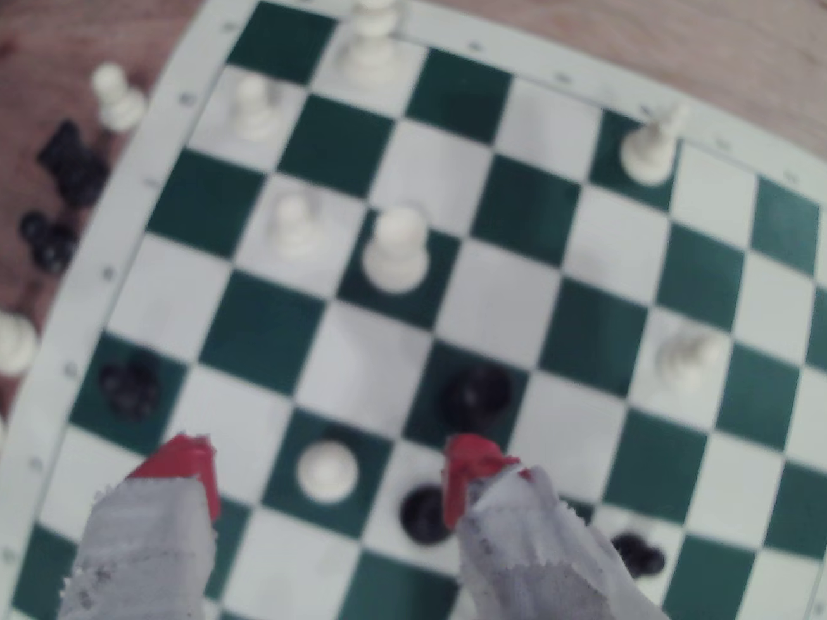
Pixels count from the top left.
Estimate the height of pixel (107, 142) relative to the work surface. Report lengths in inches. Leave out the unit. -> 0.0
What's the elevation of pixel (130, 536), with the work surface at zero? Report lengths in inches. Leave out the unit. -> 6.5
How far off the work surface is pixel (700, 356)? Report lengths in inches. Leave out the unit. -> 1.0
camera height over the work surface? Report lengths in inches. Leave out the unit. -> 10.4
